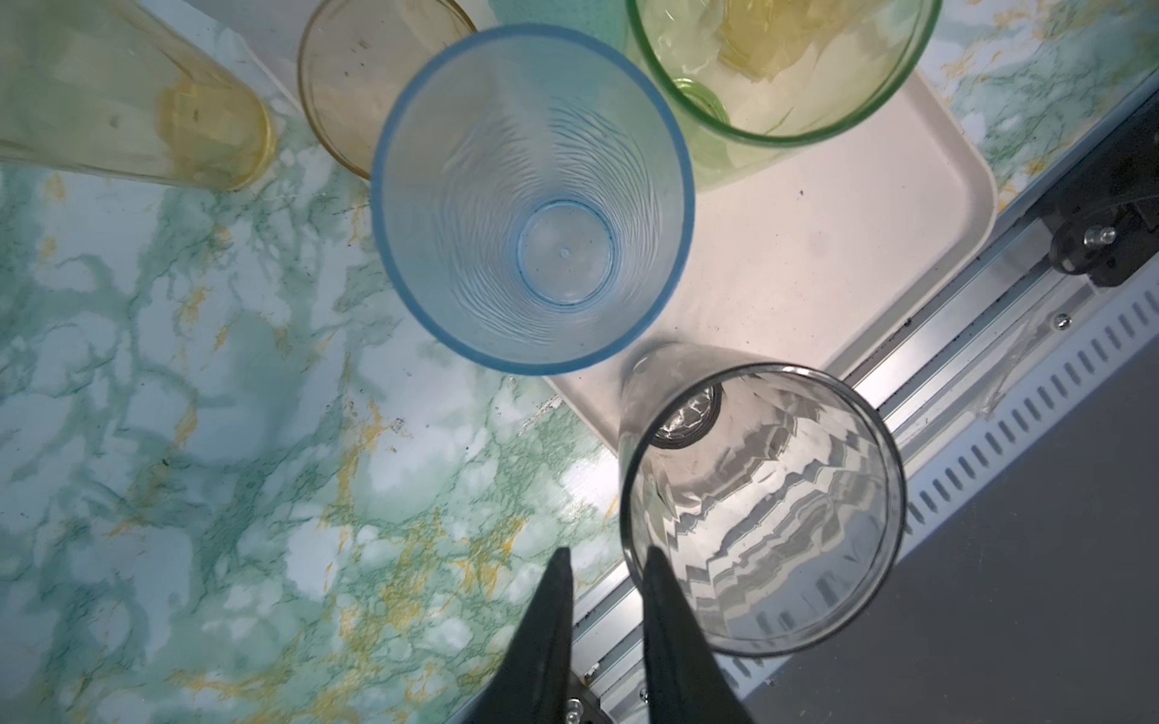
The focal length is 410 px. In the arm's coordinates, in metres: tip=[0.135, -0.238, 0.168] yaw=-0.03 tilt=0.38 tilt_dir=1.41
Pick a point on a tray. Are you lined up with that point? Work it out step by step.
Tray: pixel (827, 245)
Spot straight below the gripper: (586, 400)
Offset right in the picture ≈ 0.147 m
Offset up in the picture ≈ 0.088 m
Picture right, in the arm's axes = (cos(yaw), sin(yaw)) = (cos(-0.03), sin(-0.03)) = (1.000, -0.030)
Picture up, in the arm's axes = (-sin(yaw), cos(yaw)) = (0.030, 1.000)
Move = offset right × picture right + offset up × picture up = 0.147 × (1.000, -0.030) + 0.088 × (0.030, 1.000) = (0.150, 0.084) m
Target = tip + move = (0.135, -0.238) + (0.150, 0.084) = (0.285, -0.154) m
Length of the move = √(0.150² + 0.084²) = 0.172 m
Lined up (within 0.02 m)? 0.172 ≥ 0.02, so no
